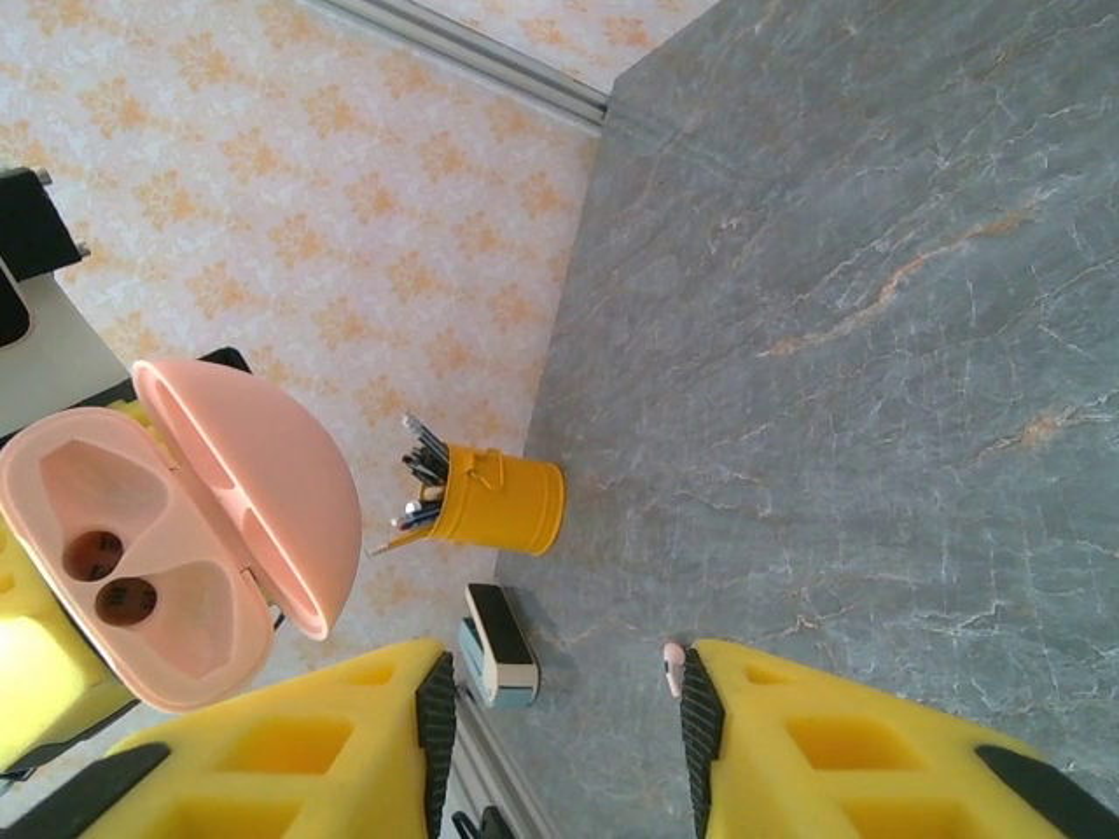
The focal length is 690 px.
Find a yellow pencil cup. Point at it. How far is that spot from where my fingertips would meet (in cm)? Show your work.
Where the fingertips would meet: pixel (569, 670), depth ≈ 9.3 cm
Yellow pencil cup: pixel (497, 497), depth ≈ 61.6 cm
Ahead = object depth - fingertip depth = 61.6 - 9.3 = 52.3 cm
Right of the fingertips ≈ -6.2 cm
Down from the fingertips ≈ 4.0 cm
Distance = √(ahead² + right² + down²) = √(52.3² + (-6.2)² + 4.0²) = 52.8 cm
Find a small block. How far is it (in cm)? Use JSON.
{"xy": [497, 642], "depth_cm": 63.4}
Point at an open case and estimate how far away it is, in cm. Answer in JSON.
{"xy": [158, 542], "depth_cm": 9.6}
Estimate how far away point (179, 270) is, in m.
0.680
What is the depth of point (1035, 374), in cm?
28.1
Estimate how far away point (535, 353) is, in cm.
84.5
